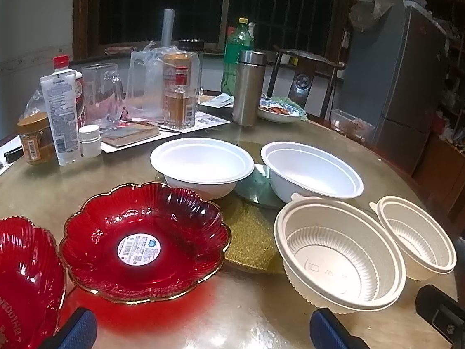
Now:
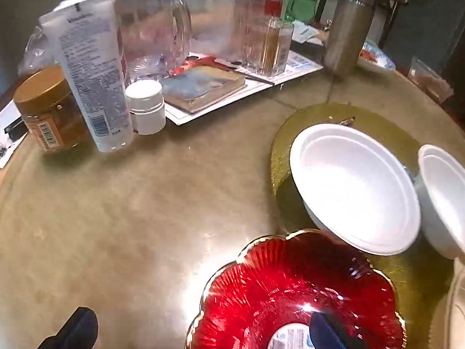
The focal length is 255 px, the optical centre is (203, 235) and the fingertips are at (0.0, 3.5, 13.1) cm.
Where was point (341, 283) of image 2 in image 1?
[180, 211]
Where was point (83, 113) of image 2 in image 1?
[53, 137]
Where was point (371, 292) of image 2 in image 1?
[203, 214]
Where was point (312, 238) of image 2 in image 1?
[158, 185]
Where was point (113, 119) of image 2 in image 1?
[68, 142]
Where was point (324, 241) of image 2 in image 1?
[165, 186]
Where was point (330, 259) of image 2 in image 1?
[170, 195]
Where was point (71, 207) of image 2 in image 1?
[34, 195]
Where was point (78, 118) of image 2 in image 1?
[51, 143]
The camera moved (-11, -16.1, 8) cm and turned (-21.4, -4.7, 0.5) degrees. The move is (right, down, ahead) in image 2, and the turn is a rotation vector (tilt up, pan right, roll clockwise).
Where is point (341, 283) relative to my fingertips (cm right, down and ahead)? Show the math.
Same point in image 1: (180, 211)
Lens distortion: noticeable, but triangulation still works here
With the camera's turn undone = (180, 211) rotated by (21.4, 4.7, -0.5) degrees = (199, 107)
Disparity in y = 107 - 283 = -176 px
Pixels from centre = 107 - 235 = -128 px
Depth = (focal length * move down - pixels from centre * move ahead) / disparity = (255 * (-16.1) - (-128) * 8) / (-176) = (-4105.5 - (-1024)) / (-176) = -3081.5 / (-176) = 17.5 cm
Right of the camera ~ 10.7 cm
Down from the camera ~ 3.7 cm
Offset = (right, down, depth) - fingertips = (10.7, 3.7, 17.5) - (0.0, 3.5, 13.1) = (10.7, 0.2, 4.4) cm
Would the fingertips close on that exact spot? no
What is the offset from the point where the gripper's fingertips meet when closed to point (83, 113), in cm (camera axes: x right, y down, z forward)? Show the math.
Same point in image 1: (53, 137)
Lens distortion: too large to triangulate
Estimated depth ~ 19.5 cm
Right of the camera ~ -11.0 cm
Down from the camera ~ -11.1 cm
Offset = (right, down, depth) - fingertips = (-11.0, -11.1, 19.5) - (0.0, 3.5, 13.1) = (-11.0, -14.6, 6.4) cm
Would the fingertips close on that exact spot? no
